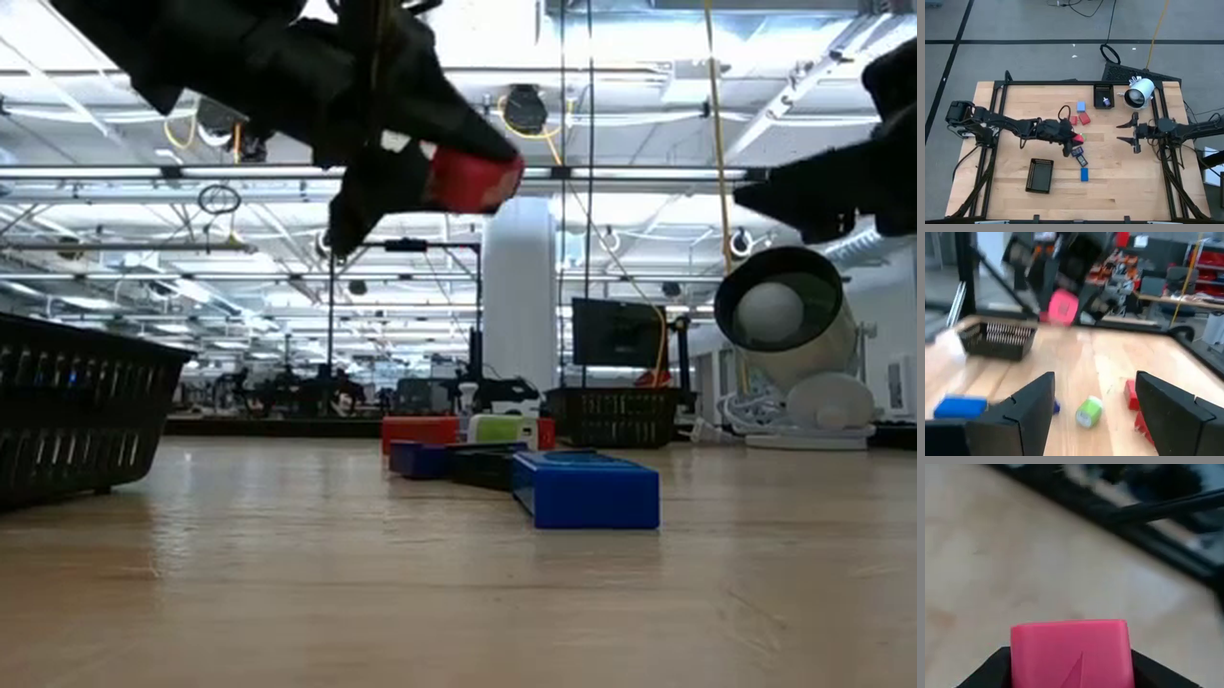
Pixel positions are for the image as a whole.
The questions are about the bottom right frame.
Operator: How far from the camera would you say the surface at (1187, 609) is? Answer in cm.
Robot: Estimated at 50.0 centimetres.
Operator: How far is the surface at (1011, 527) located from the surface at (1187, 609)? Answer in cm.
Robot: I get 28.9 centimetres.
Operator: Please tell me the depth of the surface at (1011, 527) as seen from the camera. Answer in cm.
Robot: 40.9 centimetres, roughly.
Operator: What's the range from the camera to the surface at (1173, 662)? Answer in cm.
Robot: I'd estimate 39.7 centimetres.
